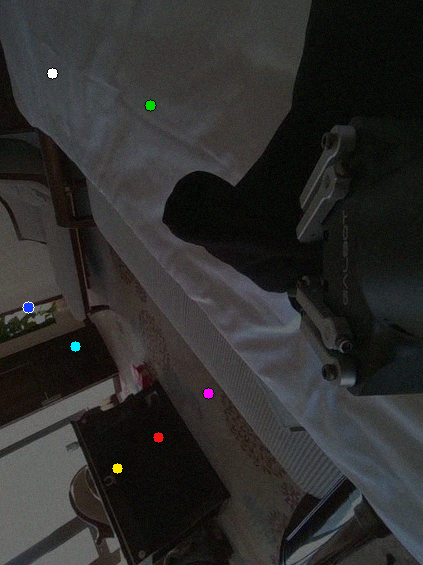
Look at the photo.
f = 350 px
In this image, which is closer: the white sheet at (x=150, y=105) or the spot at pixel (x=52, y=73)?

The white sheet at (x=150, y=105).

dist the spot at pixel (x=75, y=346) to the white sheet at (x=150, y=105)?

4.84 metres.

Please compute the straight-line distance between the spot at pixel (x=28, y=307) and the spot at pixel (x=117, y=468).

2.35 metres.

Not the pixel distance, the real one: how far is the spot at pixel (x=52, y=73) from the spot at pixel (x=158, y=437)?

2.91 metres.

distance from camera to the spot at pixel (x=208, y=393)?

2.32 metres.

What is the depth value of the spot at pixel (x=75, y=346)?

4.81 metres.

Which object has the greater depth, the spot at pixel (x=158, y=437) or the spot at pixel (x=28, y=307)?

The spot at pixel (x=28, y=307).

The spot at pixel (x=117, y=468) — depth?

2.80 metres.

